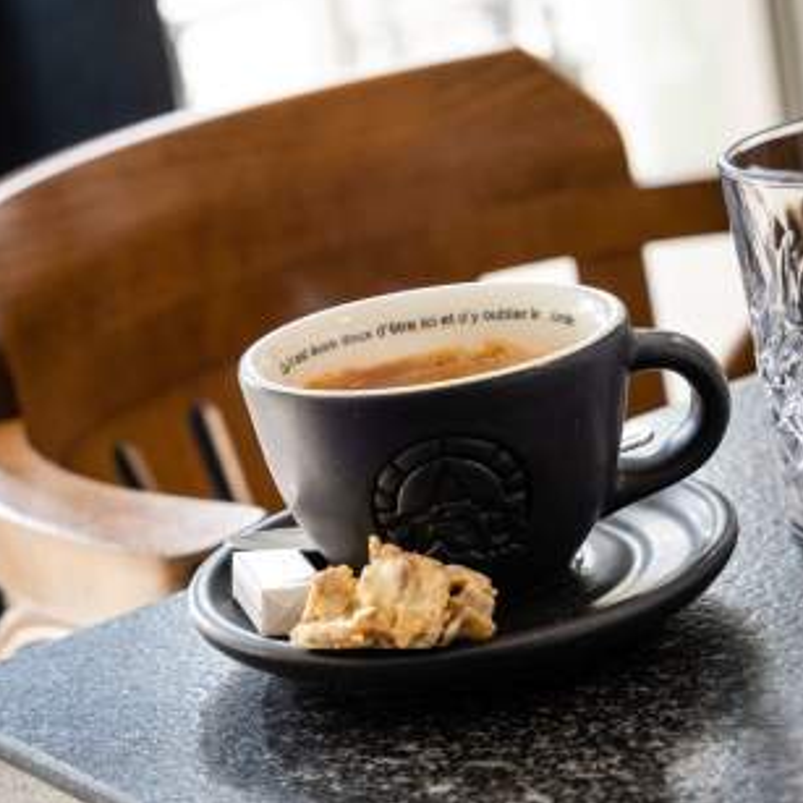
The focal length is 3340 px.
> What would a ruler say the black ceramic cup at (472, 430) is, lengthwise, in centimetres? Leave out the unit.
13.4
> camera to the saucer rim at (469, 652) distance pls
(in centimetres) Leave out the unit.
91.4
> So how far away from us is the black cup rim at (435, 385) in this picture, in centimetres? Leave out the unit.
93.1
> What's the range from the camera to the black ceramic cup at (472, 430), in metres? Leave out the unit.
0.933
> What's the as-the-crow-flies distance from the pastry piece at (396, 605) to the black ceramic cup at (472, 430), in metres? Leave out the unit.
0.054
